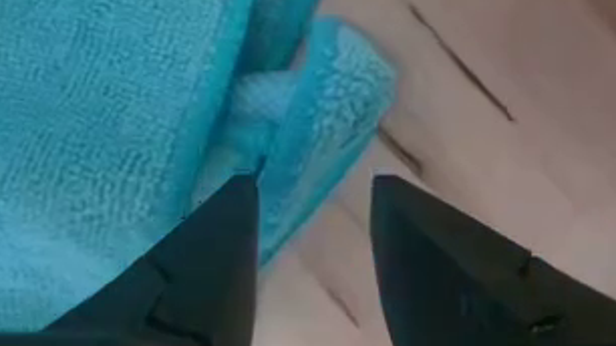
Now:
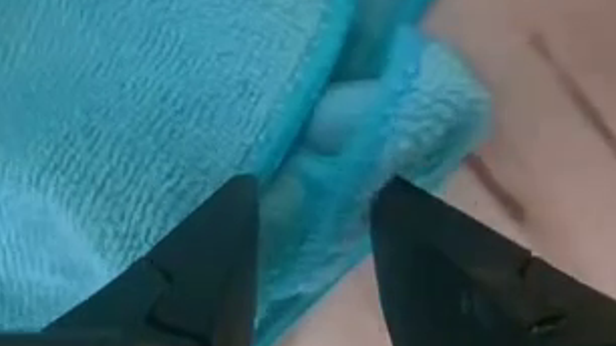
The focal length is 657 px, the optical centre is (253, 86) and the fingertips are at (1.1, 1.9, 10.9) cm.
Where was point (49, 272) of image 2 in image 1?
[12, 278]
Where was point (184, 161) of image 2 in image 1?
[132, 155]
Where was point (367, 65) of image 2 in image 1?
[274, 51]
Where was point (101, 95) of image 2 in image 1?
[44, 100]
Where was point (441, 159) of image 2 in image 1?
[359, 131]
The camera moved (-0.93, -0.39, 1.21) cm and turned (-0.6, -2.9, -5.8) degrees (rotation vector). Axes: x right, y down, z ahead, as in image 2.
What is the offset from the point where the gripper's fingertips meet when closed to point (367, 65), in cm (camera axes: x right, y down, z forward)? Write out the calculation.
In image 1: (274, 51)
Lens distortion: small
Without the rotation = (274, 51) rotated by (0.6, 2.9, 5.8) degrees = (311, 48)
Shift in x = 311 − 367 = -56 px
Pixels from centre = 311 − 253 = 58 px
Depth = (focal length × move right − pixels from centre × move ahead) ÷ shift = (657 × (-0.93) − 58 × 1.21) ÷ (-56) = (-611.01 − 70.18) ÷ (-56) = -681.19 ÷ (-56) = 12.2 cm
Right of the camera = (x − centre x) × depth ÷ focal length = (367 − 253) × 12.2 ÷ 657 = 2.1 cm
Down from the camera = (y − centre y) × depth ÷ focal length = (65 − 86) × 12.2 ÷ 657 = -0.4 cm
Offset = (right, down, depth) − fingertips = (2.1, -0.4, 12.2) − (1.1, 1.9, 10.9) = (1.0, -2.3, 1.3) cm
Between the fingers? no
